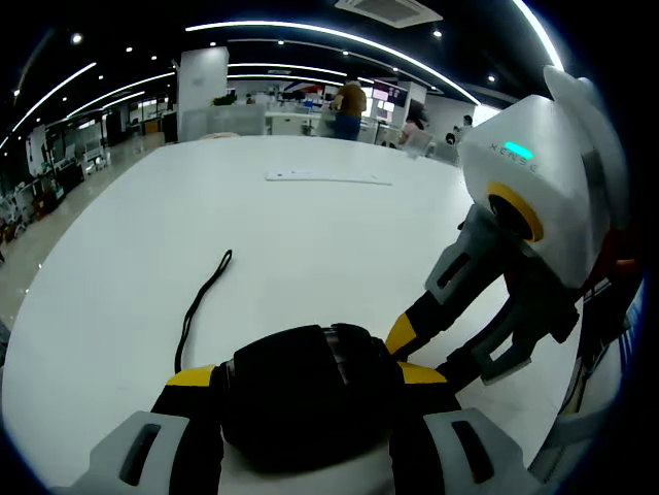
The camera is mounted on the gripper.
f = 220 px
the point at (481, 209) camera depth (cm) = 10.4
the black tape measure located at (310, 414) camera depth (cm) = 5.6
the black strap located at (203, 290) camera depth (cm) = 18.1
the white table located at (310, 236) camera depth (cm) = 27.4
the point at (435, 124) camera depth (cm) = 469.2
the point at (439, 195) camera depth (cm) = 52.4
